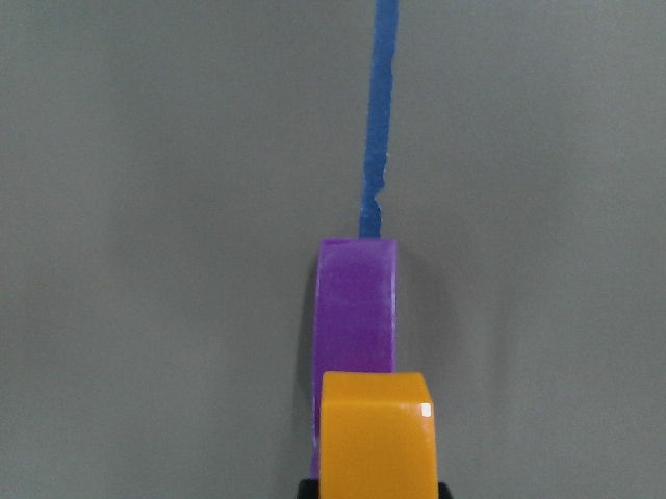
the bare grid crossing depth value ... not in the image
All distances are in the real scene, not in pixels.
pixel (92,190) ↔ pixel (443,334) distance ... 6.9 inches
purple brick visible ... yep
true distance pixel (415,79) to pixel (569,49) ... 2.5 inches
